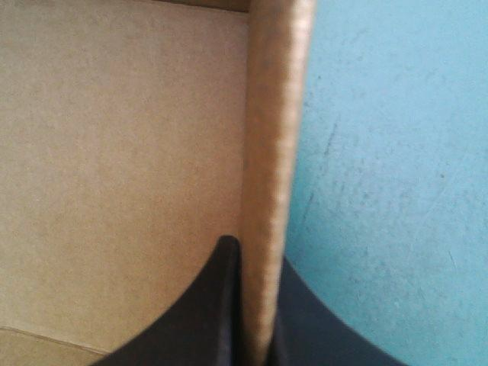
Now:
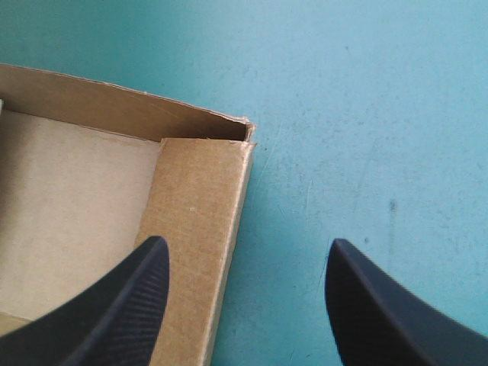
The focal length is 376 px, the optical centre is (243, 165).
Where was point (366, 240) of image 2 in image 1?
out of view
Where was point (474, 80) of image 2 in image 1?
out of view
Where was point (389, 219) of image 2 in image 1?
out of view
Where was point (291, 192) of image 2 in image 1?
[471, 240]
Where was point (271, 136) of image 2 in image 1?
[454, 162]
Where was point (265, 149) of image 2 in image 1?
[443, 176]
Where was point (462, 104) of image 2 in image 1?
out of view
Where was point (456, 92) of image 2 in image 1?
out of view
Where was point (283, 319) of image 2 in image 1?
out of view
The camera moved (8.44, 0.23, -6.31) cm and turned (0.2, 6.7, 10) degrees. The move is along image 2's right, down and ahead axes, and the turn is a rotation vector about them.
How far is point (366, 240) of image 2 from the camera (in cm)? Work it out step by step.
In image 1: out of view, so can't triangulate
Estimated depth ≈ 32.3 cm
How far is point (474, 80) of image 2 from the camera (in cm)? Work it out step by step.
In image 1: out of view, so can't triangulate
Estimated depth ≈ 33.3 cm
